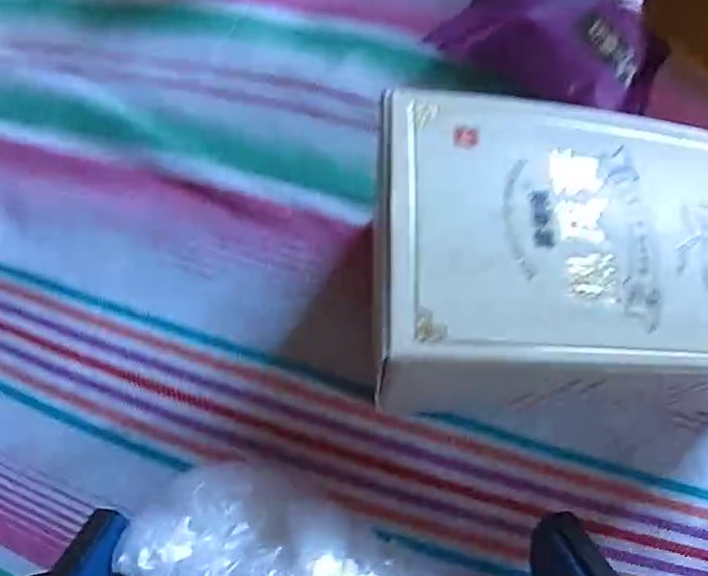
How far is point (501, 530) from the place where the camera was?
128mm

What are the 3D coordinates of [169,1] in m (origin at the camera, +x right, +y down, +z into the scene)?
(-0.062, -0.101, 0.181)

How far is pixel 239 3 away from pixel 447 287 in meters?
0.14

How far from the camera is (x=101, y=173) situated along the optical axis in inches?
6.23

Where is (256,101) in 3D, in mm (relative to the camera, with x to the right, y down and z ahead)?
(-28, -55, 166)

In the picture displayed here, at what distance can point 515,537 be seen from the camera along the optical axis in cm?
12.8

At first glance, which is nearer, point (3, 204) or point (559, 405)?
point (559, 405)

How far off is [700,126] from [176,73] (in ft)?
0.56

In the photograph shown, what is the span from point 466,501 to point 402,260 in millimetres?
66

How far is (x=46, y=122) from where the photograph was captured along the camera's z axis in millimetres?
164

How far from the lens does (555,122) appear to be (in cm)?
10.8

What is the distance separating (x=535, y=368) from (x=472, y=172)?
36 mm

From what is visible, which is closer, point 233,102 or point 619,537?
point 619,537

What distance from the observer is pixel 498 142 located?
10.6 cm

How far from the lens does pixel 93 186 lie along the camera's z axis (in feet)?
0.52

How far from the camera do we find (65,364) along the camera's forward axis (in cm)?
14.2

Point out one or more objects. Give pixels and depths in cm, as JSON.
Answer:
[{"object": "striped tablecloth", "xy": [67, 260], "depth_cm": 15.0}, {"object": "white box", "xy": [600, 251], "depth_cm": 9.9}, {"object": "purple packet", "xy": [547, 35], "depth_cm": 14.9}]
